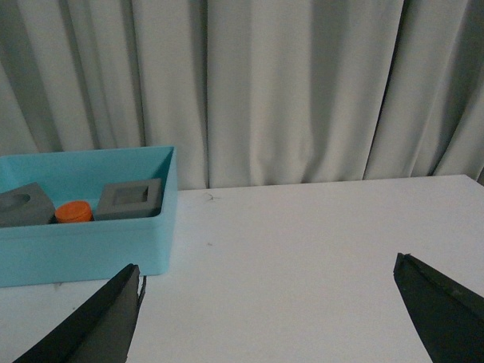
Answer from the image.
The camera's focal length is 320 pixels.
1. How far is the blue box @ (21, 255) displaced sideways from the gripper fingers?
[A] left 27 centimetres
[B] right 27 centimetres
[A]
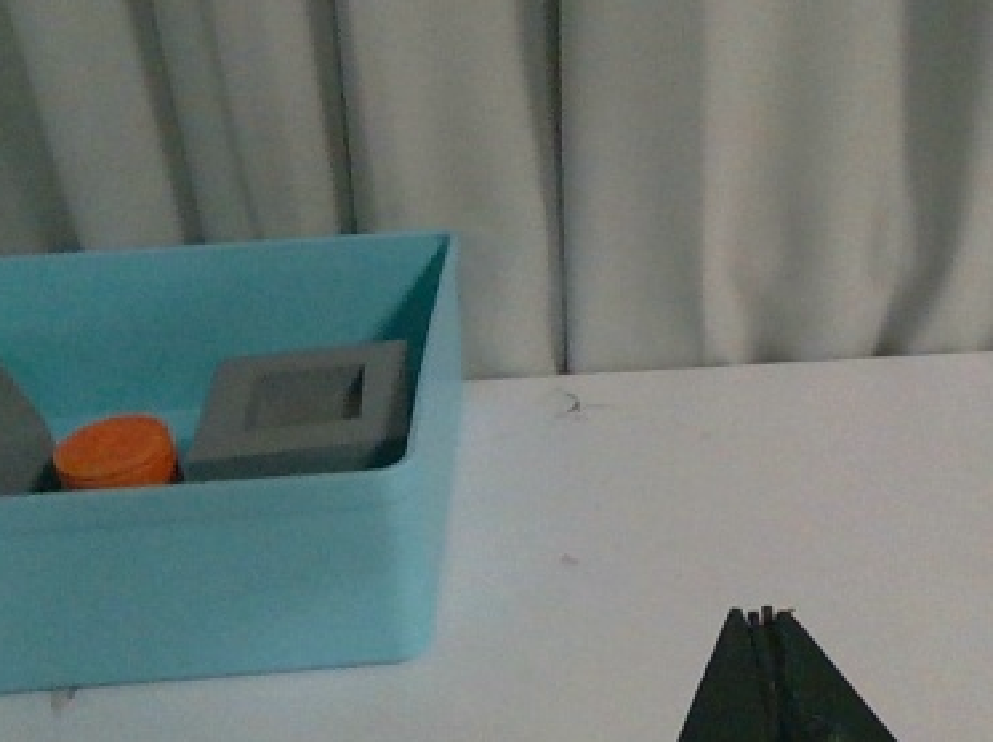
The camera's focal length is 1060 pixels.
2. How far is the blue box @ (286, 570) displaced sideways from the gripper fingers?
[A] left 14 centimetres
[B] right 14 centimetres
[A]
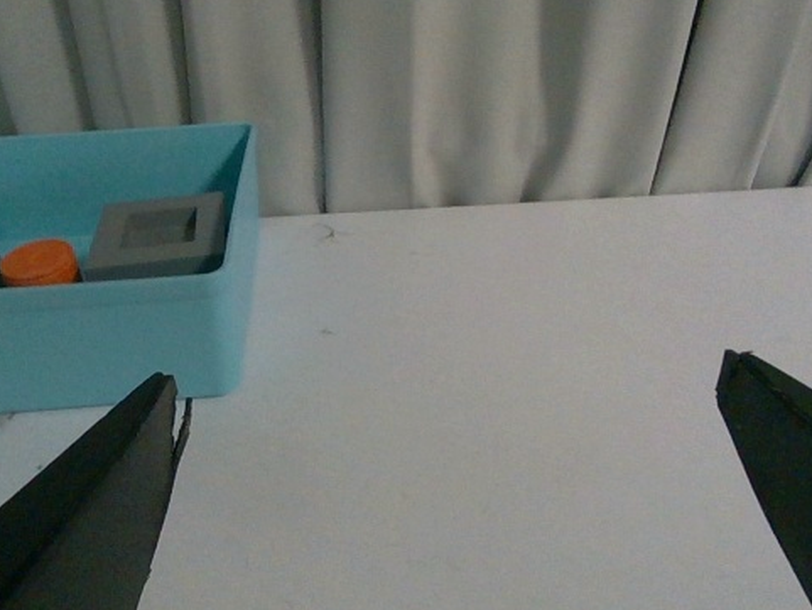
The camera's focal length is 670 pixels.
3. How far is the blue box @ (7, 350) displaced sideways from the gripper fingers?
[A] left 22 centimetres
[B] right 22 centimetres
[A]
